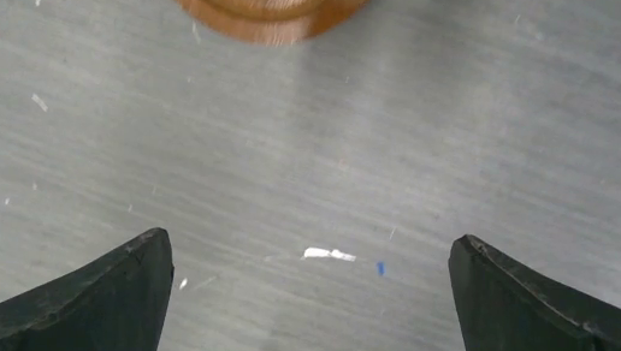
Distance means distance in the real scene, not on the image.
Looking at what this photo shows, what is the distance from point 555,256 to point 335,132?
126 mm

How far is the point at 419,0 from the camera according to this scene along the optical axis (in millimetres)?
215

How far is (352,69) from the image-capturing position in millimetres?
233

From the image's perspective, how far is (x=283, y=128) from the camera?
25.1 centimetres

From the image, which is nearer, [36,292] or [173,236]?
[36,292]

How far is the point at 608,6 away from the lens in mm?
204

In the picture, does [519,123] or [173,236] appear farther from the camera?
[173,236]

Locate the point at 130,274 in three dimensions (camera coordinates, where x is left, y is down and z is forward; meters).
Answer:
(0.040, 0.022, 0.116)

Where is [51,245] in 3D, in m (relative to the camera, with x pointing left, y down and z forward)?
(0.153, 0.042, 0.308)

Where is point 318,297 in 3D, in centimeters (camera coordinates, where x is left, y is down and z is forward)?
(-0.4, 6.8, 29.1)

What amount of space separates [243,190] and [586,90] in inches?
6.54

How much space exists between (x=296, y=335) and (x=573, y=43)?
0.21 meters

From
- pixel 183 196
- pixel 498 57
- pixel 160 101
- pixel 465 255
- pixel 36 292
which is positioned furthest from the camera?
pixel 183 196

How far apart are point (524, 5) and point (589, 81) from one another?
43 millimetres

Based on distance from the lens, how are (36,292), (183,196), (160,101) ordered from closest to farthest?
(36,292)
(160,101)
(183,196)

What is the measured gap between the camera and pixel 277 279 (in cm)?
29.1

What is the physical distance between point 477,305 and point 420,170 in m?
0.13

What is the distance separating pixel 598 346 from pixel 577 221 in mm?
196

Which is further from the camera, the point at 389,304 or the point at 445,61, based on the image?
the point at 389,304

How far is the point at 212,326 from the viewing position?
12.36 inches

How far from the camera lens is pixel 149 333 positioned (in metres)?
0.13

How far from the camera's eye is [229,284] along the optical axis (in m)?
0.30

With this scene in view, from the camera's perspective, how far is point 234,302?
303 mm
